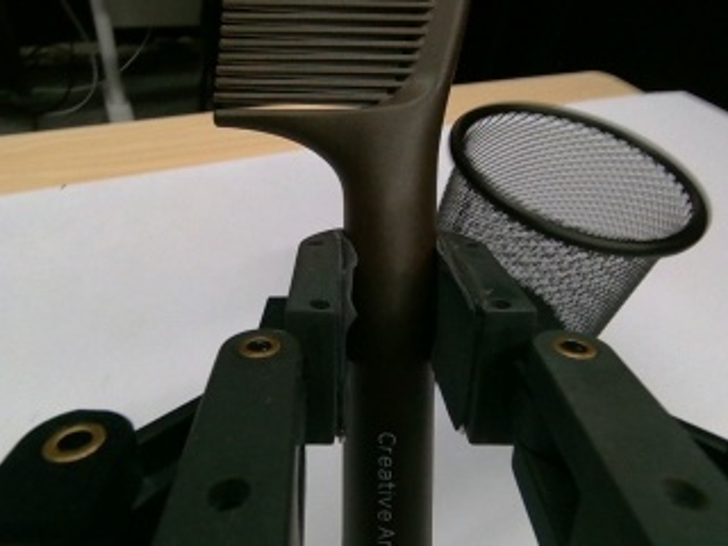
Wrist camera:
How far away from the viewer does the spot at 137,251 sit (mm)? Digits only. 243
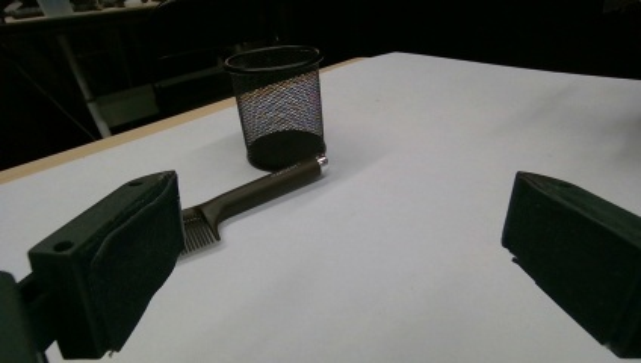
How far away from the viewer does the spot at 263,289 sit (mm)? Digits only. 203
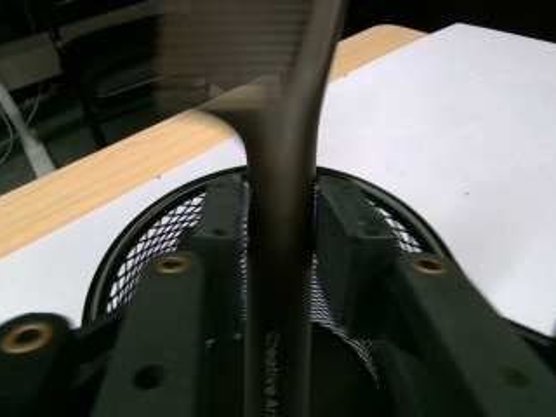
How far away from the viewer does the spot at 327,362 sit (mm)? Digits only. 168
